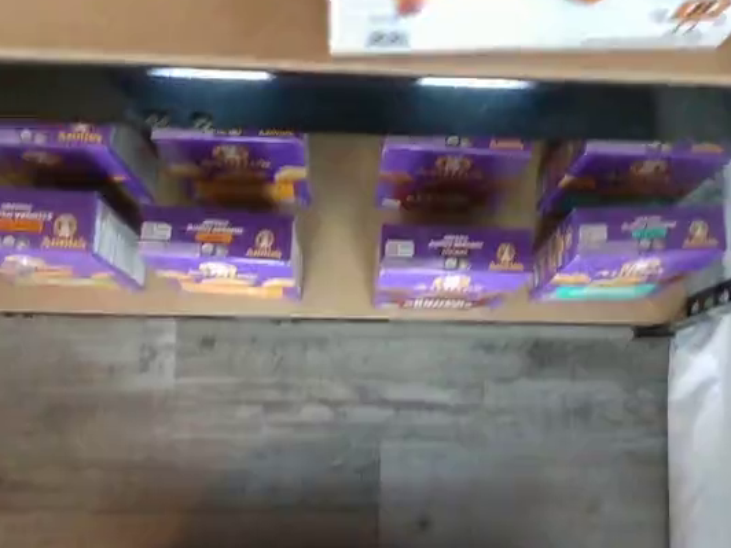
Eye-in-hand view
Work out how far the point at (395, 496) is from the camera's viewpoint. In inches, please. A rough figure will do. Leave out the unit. 38
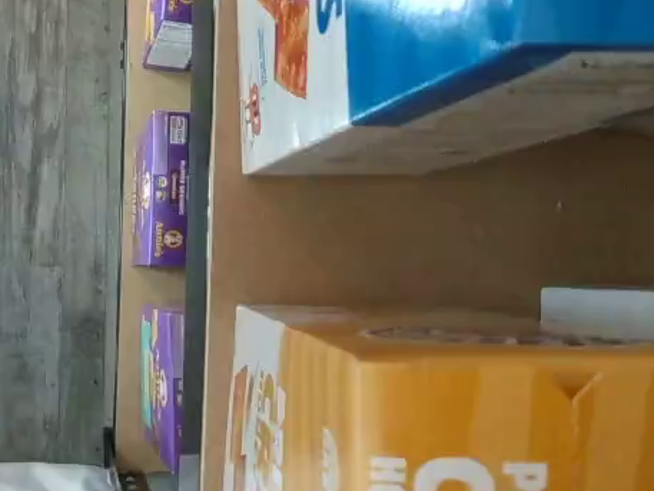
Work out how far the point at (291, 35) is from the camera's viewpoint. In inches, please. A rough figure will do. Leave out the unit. 10
